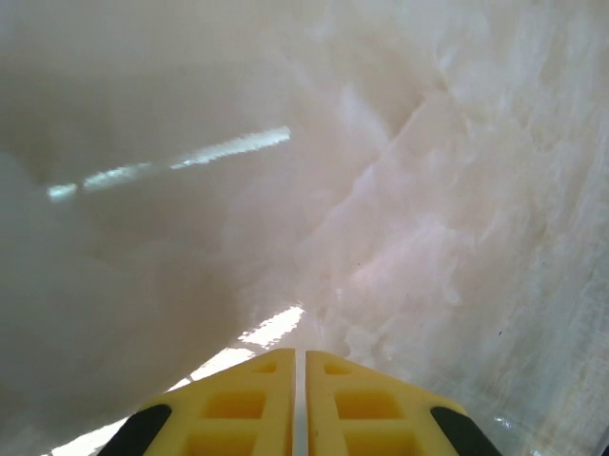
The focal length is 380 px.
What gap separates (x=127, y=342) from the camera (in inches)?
3.24

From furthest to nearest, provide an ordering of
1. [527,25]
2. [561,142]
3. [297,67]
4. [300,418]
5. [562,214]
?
[562,214] > [561,142] > [527,25] > [300,418] > [297,67]

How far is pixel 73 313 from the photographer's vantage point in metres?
0.07

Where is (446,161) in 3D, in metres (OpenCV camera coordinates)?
(0.056, -0.026, 0.140)

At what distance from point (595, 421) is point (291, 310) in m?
0.48

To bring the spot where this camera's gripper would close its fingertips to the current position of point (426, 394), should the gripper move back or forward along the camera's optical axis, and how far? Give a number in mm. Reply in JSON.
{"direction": "back", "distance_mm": 24}

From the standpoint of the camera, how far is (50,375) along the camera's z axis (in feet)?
0.24

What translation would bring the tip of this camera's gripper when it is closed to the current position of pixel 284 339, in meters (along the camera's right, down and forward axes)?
(-0.005, -0.002, 0.017)

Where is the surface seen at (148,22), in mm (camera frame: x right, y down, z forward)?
(-29, -41, 72)

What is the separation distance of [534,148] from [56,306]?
20.4 cm

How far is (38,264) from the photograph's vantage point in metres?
0.07

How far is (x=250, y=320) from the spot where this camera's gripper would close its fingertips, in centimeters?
1.9

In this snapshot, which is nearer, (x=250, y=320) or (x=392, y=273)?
(x=250, y=320)

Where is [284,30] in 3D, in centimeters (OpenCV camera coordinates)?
(-0.3, -4.8, 8.9)

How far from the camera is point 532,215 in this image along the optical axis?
19.7 cm

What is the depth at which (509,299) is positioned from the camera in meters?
0.20

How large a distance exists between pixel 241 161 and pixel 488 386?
201 mm

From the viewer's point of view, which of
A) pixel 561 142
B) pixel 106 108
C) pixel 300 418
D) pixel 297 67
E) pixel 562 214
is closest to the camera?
pixel 106 108

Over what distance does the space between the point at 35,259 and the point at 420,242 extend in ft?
0.39

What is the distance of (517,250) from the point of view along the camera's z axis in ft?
0.64

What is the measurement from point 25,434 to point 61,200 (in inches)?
1.88

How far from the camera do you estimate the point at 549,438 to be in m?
0.31

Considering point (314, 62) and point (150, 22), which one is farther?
point (314, 62)

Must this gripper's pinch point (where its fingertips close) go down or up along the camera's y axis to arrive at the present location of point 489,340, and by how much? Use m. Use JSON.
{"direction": "down", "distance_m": 0.024}

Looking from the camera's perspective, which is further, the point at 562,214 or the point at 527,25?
the point at 562,214

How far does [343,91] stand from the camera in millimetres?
104

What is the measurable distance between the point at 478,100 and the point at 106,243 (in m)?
0.14
